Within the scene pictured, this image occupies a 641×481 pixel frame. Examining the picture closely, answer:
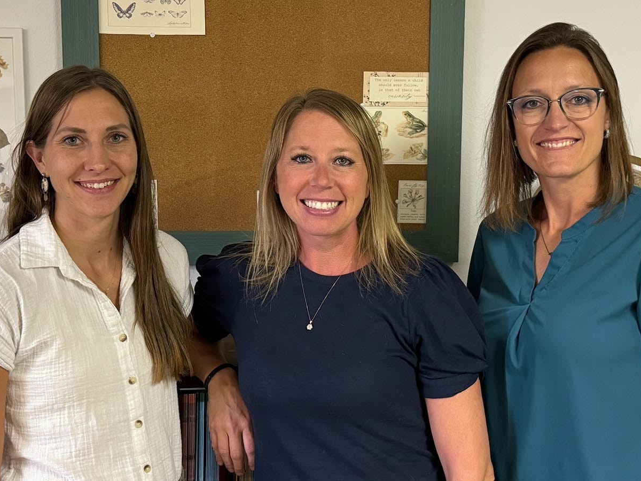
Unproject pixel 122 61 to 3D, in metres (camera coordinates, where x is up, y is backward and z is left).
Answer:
(0.54, -1.86, 0.60)

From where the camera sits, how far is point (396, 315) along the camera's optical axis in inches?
49.0

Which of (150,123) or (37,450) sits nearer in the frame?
(37,450)

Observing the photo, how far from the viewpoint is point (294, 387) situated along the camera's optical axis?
1218mm

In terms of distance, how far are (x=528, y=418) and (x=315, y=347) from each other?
48cm

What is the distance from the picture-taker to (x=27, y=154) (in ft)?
4.20

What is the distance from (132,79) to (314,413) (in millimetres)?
1194

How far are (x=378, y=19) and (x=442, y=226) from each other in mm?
671

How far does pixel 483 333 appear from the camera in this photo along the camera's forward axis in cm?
128

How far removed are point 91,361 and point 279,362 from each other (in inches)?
14.4

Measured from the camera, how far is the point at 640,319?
3.93ft

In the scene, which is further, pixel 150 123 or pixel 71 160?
pixel 150 123

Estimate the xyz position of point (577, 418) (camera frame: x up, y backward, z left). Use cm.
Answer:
(-35, -123, -51)

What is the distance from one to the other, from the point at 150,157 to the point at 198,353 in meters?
0.71

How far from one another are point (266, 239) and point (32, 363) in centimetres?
54

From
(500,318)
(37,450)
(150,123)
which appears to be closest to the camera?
(37,450)

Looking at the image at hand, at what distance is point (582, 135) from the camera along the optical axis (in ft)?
4.17

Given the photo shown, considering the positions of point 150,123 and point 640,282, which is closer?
point 640,282

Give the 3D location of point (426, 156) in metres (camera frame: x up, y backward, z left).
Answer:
(0.26, -1.94, -0.33)

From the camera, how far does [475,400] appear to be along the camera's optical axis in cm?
123

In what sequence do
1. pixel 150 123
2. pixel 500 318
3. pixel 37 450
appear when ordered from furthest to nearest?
pixel 150 123
pixel 500 318
pixel 37 450

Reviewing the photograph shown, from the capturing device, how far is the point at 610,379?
1.22 metres

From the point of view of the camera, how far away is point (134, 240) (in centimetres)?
137
